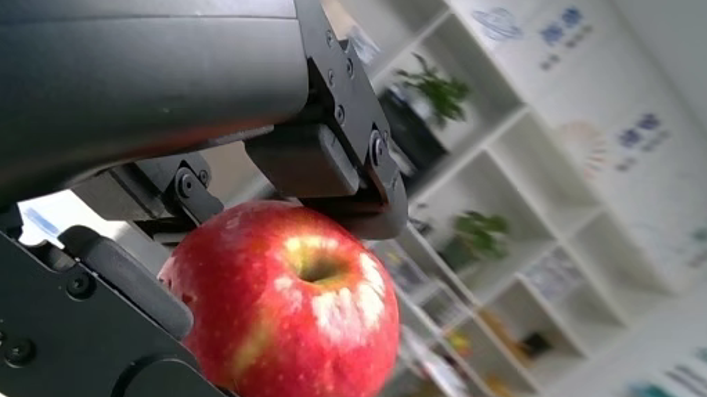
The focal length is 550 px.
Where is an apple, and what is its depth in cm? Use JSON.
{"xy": [291, 299], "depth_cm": 12.2}
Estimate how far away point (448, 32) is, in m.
3.253
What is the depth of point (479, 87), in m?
3.387
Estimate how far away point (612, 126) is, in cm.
322.2
